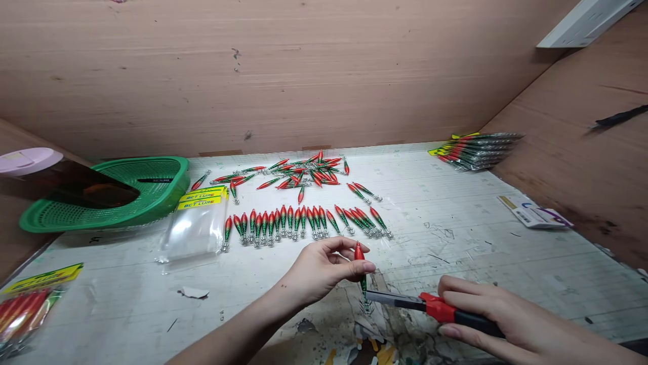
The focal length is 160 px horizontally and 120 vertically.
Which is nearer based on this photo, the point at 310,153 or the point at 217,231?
the point at 217,231

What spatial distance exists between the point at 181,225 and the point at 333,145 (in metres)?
0.484

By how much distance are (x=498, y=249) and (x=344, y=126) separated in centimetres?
52.0

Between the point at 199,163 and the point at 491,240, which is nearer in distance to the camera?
the point at 491,240

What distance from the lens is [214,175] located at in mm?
515

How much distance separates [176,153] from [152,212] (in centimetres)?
23.1

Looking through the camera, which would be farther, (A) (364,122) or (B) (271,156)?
(B) (271,156)

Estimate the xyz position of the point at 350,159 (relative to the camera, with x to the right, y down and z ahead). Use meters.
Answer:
(0.107, -0.105, 0.543)

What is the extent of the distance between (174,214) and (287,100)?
1.487 feet

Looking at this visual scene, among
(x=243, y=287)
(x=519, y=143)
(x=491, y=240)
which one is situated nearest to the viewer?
(x=243, y=287)

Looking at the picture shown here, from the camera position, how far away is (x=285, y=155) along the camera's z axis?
0.521m

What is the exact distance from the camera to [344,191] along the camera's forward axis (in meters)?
0.450

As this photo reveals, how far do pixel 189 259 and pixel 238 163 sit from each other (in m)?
0.356

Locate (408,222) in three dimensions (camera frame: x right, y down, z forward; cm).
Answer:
(21.7, 12.5, 38.4)

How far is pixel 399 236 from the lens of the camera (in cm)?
36.0

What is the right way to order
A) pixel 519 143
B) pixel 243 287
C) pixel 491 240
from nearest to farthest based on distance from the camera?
pixel 243 287 < pixel 491 240 < pixel 519 143

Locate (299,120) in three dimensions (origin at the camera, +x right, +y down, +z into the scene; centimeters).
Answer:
(-5.0, -21.4, 41.0)

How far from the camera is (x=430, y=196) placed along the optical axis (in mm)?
445

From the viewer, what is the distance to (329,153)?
0.537 metres

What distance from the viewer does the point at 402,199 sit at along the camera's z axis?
43.6 centimetres

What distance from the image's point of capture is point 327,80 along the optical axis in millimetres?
327

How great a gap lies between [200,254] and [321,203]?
298mm

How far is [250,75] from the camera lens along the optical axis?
0.304 meters
